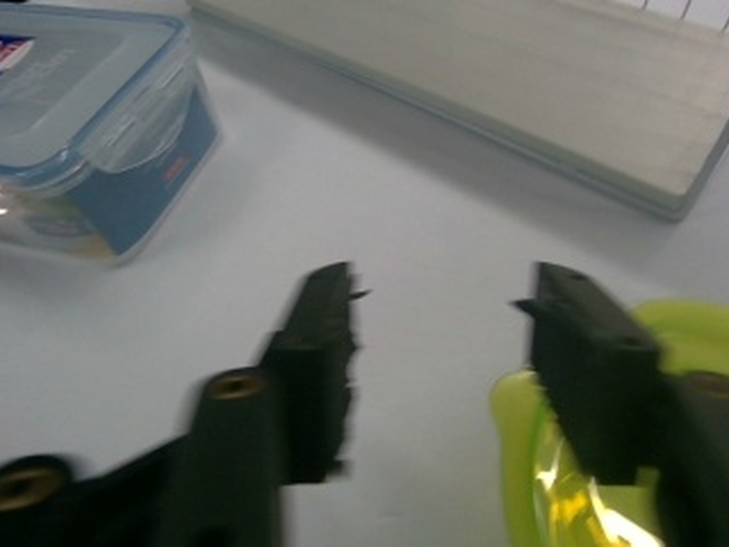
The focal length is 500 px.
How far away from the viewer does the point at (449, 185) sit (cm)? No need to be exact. 26 centimetres
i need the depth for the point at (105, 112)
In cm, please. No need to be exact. 22 centimetres
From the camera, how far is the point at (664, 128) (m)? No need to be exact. 0.24 metres
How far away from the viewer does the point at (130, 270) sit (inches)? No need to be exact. 10 inches
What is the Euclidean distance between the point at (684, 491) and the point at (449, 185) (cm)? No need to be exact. 21 centimetres
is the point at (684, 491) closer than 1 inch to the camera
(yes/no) no
